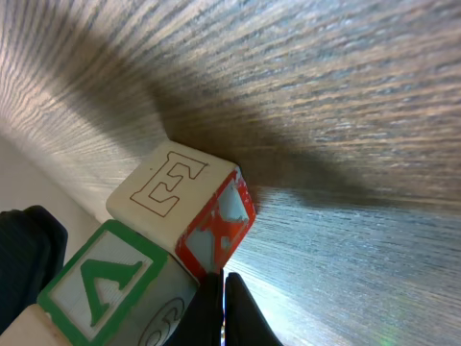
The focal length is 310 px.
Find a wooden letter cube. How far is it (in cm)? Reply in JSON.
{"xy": [181, 200], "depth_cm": 8.3}
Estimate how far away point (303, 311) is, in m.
0.17
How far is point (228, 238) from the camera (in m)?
0.10
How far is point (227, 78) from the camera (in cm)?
6.4
